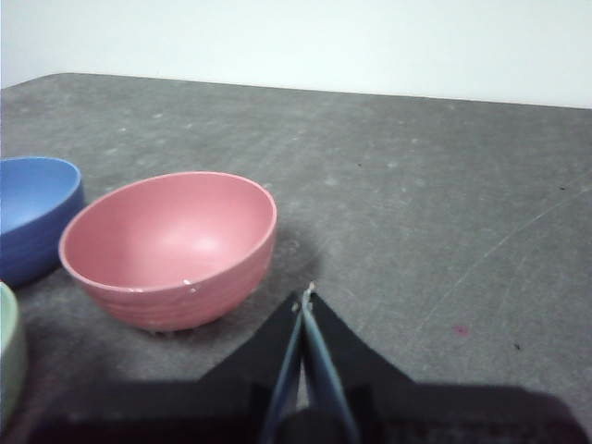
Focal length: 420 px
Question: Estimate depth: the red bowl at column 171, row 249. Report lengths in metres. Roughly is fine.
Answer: 0.37 m

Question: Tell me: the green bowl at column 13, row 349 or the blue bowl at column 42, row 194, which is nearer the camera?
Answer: The green bowl

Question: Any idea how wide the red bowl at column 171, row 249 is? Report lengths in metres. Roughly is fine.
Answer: 0.13 m

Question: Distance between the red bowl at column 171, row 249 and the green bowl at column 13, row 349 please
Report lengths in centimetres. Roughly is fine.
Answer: 16 cm

